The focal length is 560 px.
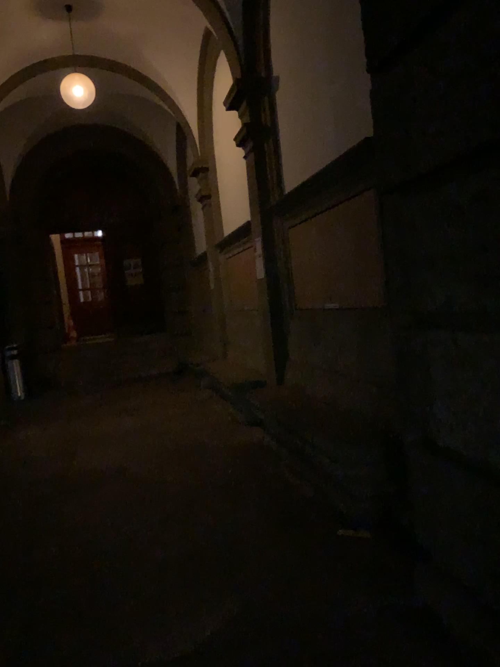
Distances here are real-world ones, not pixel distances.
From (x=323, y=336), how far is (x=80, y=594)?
2602mm

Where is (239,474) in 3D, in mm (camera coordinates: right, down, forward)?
(-74, 1183, 4453)

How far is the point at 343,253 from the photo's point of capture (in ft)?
13.4

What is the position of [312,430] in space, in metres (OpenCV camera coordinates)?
(0.48, 0.78, 4.17)

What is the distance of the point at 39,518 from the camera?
3.91 metres

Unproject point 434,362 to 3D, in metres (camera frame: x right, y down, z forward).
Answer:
(0.71, 0.14, 2.13)

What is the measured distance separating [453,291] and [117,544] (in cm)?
251

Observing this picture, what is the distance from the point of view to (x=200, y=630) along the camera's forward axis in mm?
2398

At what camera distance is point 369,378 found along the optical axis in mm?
3727

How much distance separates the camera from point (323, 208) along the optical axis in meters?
4.35

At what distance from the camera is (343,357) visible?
4.22 meters

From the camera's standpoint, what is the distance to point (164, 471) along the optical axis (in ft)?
15.4

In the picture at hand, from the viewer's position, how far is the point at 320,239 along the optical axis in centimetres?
446

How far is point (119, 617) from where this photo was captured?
2561 mm
